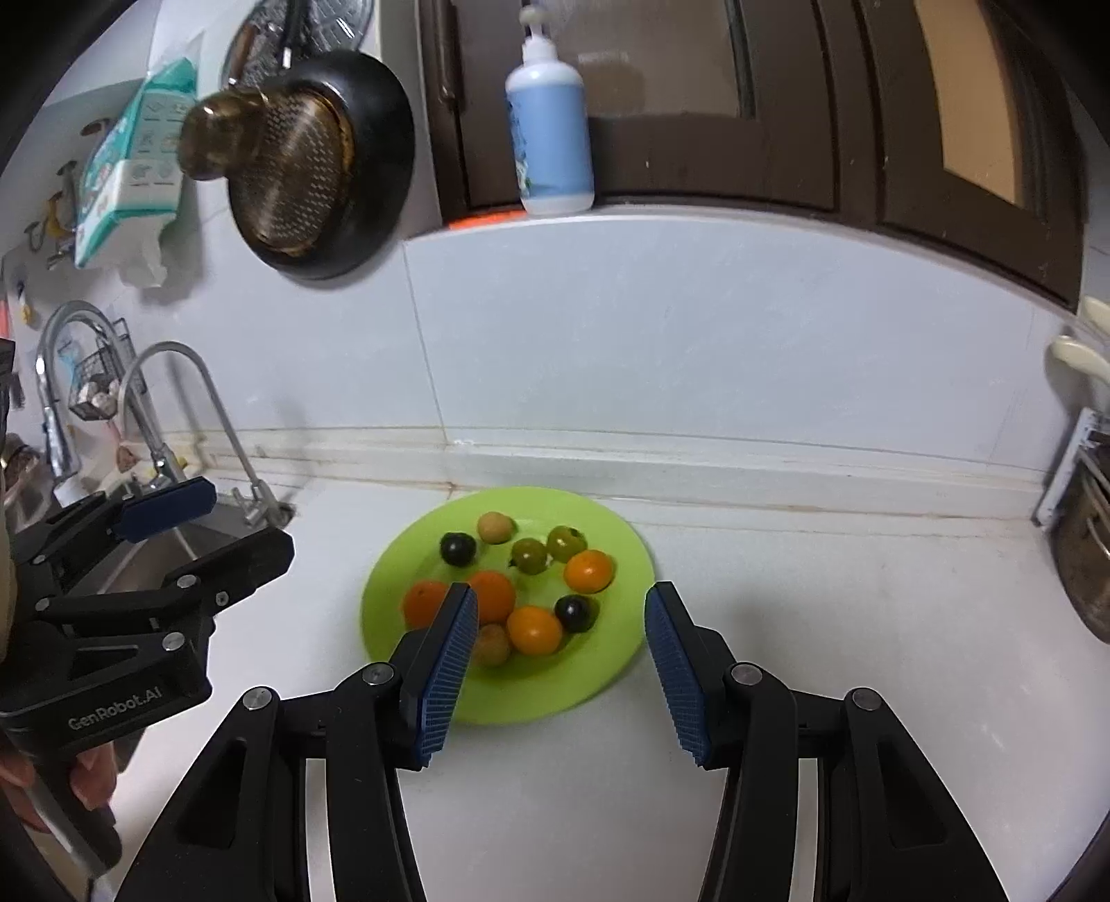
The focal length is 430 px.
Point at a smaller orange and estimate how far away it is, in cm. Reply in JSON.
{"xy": [587, 571], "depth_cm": 29.2}
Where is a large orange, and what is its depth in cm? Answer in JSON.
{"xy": [422, 602], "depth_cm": 27.0}
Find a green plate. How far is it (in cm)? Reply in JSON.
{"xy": [529, 687], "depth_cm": 24.0}
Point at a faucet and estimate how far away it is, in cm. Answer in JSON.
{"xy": [263, 505], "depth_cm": 40.3}
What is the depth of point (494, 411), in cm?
38.5
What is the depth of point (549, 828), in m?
0.175
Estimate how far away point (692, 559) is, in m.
0.326
